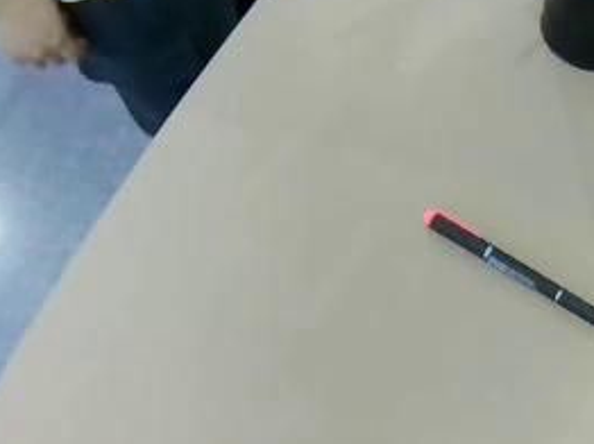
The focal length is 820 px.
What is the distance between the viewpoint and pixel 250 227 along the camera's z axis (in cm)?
56.0

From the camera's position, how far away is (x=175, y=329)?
0.544m

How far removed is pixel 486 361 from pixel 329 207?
148 mm

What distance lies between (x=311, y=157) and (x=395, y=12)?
0.133 meters

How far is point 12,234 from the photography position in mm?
1790

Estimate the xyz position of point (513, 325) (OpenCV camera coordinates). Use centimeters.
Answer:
(13.3, 6.3, 49.1)

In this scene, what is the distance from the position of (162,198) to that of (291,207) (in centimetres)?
9.7

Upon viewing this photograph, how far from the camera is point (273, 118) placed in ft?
1.937

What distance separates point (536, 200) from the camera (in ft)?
1.701

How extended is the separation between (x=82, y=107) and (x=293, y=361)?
4.897 feet

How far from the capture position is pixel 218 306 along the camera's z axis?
543 millimetres

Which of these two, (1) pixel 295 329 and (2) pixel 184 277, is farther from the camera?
(2) pixel 184 277

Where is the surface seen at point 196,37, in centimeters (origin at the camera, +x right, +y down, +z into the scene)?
(-12.0, -21.4, 93.9)

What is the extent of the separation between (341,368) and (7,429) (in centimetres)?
24.3

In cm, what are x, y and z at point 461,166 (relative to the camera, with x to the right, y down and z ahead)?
(10.9, -3.8, 54.1)

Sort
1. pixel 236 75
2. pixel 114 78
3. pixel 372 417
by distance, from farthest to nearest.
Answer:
pixel 114 78
pixel 236 75
pixel 372 417

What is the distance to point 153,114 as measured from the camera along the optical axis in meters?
1.057

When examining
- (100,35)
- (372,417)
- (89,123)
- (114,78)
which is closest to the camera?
(372,417)

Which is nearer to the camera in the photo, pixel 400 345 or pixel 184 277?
pixel 400 345

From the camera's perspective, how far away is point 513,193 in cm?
52.4

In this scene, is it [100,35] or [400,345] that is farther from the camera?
[100,35]

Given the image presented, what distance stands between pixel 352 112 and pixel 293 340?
0.550ft

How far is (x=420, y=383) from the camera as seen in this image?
19.35 inches
